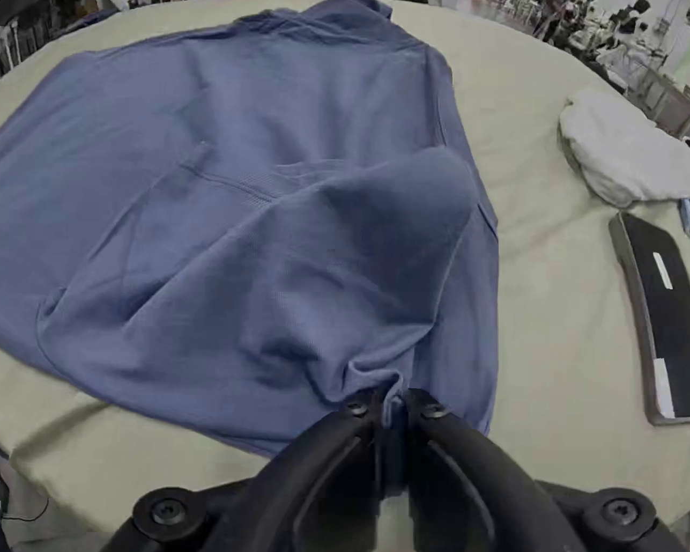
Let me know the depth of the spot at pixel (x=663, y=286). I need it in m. around 0.132 m
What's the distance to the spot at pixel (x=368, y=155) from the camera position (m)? around 0.185 m
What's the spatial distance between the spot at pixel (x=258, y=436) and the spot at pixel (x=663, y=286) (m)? around 0.261 m
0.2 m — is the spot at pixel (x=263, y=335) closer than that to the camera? yes
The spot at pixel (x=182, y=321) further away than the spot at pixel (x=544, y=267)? no
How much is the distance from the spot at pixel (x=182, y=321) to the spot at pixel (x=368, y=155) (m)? around 0.144 m
